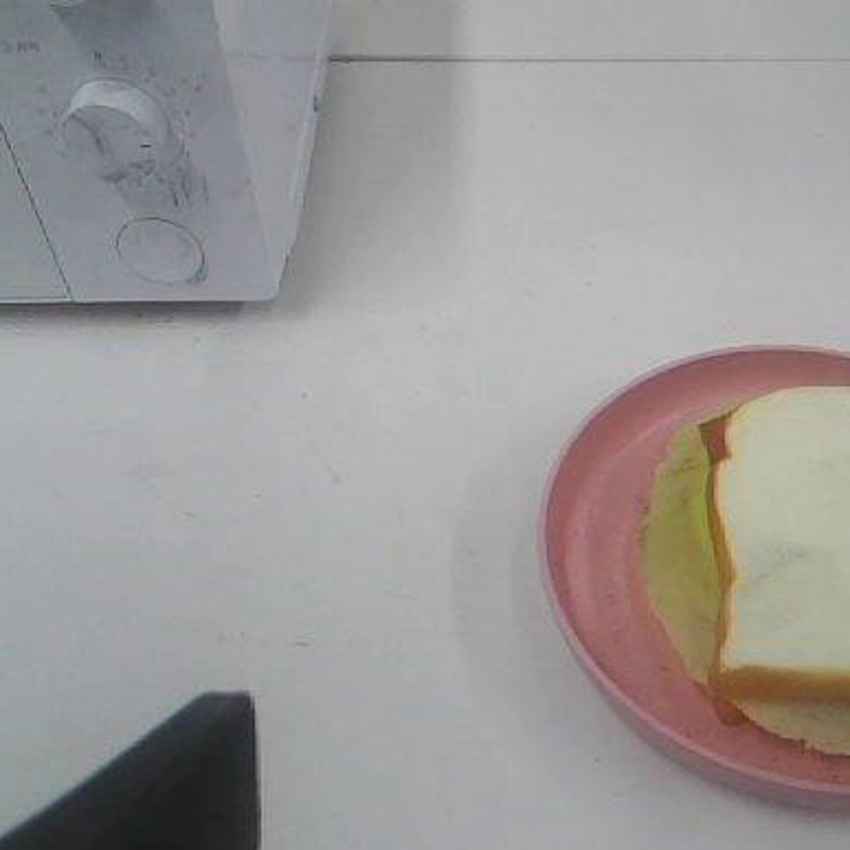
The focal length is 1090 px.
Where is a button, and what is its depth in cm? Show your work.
Position in the image: (165, 253)
Endpoints: (119, 250), (203, 250)
Span in the image = 203 − 119 = 84 px
Physical span ≈ 3.6 cm
Depth = focal length × physical span ÷ span in the image = 1090 × 3.6 ÷ 84 = 46.7 cm
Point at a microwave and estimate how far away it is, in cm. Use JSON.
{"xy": [86, 152], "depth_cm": 42.8}
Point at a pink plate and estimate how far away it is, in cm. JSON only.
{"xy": [600, 484], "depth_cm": 45.0}
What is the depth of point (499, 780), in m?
0.375
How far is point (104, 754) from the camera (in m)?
0.377
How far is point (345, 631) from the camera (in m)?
0.412
